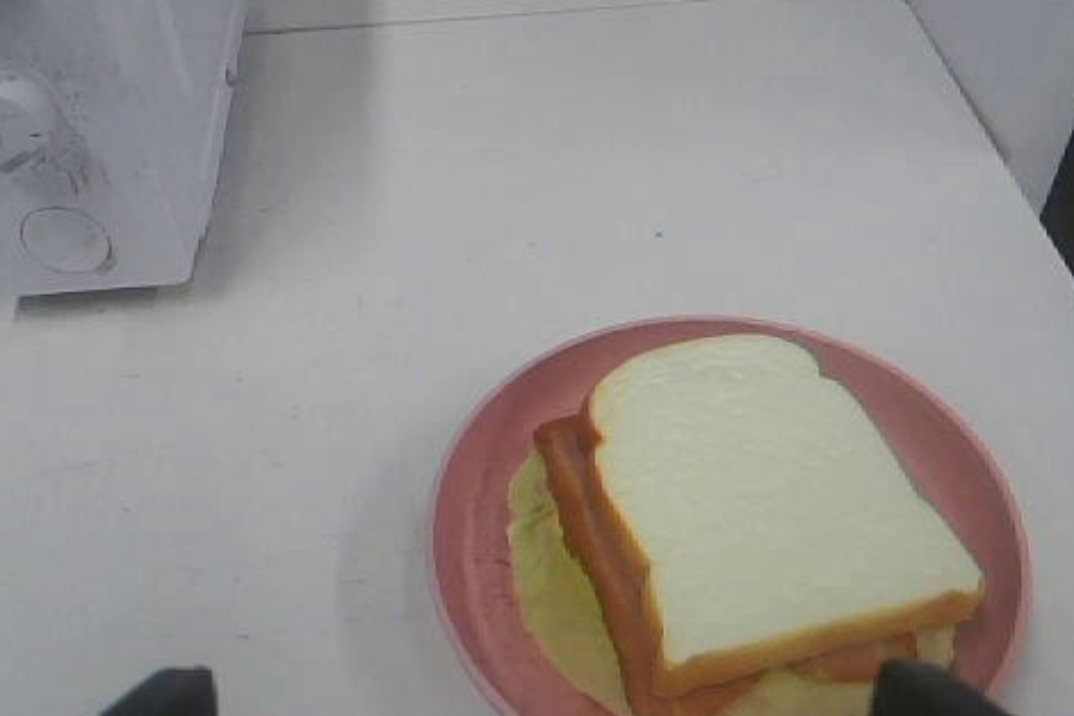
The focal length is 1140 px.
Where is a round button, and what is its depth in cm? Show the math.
Pixel: (67, 238)
Edges: (23, 240), (108, 240)
Apparent span = 108 - 23 = 85 px
Real span ≈ 3.5 cm
Distance from the camera = focal length × real span / apparent span = 1140 × 3.5 / 85 = 46.9 cm
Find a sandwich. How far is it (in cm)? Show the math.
Pixel: (739, 534)
Edges: (578, 683), (883, 441)
Apparent span = √((883 - 578)² + (683 - 441)²) = 389 px
Real span ≈ 13.5 cm
Distance from the camera = focal length × real span / apparent span = 1140 × 13.5 / 389 = 39.6 cm
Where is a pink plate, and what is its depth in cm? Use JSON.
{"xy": [947, 466], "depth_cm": 42.3}
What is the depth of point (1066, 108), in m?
0.563
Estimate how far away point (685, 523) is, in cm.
37.5
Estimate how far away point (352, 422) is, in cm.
47.8
